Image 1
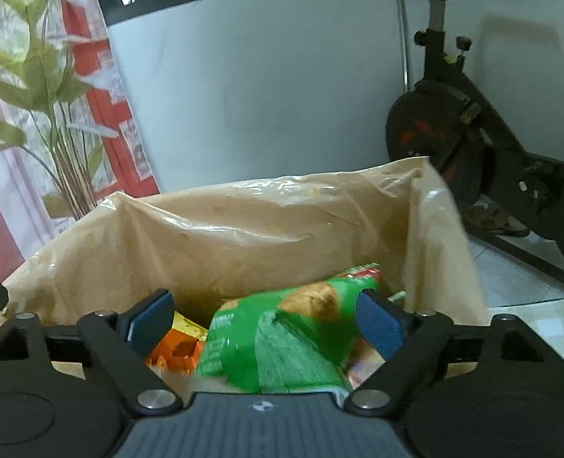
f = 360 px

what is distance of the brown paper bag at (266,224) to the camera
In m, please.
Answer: 0.302 m
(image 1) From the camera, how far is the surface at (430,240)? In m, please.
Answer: 0.187 m
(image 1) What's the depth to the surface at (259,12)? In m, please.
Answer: 1.073 m
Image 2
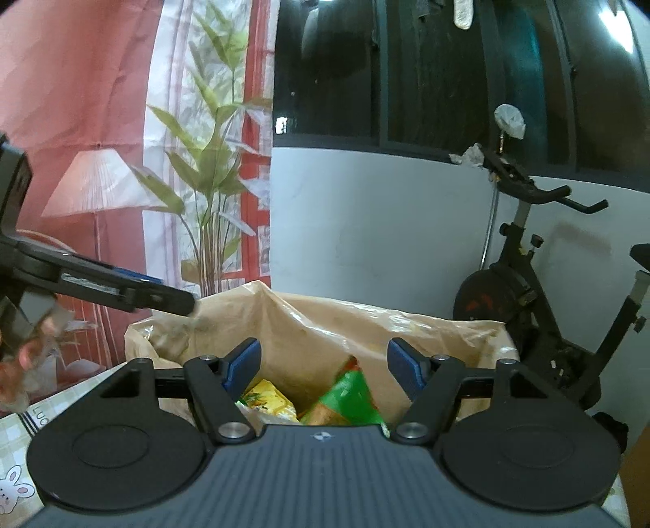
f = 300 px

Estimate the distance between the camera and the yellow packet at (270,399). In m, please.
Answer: 0.349 m
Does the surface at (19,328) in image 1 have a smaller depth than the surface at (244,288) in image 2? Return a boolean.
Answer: true
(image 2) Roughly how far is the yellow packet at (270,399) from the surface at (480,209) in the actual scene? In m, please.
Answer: 1.453 m
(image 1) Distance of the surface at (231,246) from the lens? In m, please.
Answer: 0.315 m
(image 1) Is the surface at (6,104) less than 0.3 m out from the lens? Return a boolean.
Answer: false
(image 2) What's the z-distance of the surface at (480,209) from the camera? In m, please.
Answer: 1.403 m
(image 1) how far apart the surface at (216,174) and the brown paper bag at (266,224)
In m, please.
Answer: 0.949 m
